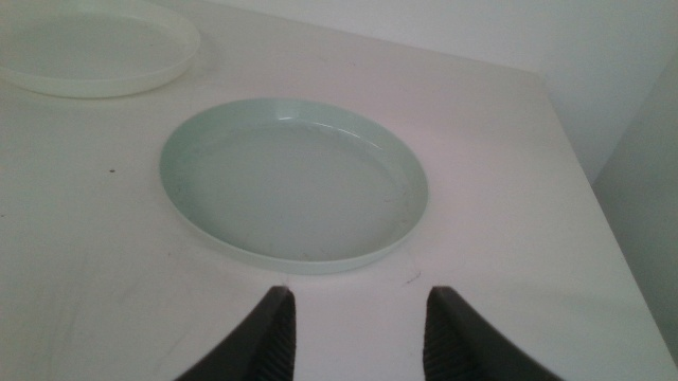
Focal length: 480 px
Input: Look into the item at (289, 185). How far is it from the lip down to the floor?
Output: approx. 1.4 cm
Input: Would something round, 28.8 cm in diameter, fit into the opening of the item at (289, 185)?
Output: nope
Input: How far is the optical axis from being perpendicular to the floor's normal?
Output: approx. 39 degrees
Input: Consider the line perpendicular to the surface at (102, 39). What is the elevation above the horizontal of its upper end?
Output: approx. 90 degrees
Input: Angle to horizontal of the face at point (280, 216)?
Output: approx. 1 degree
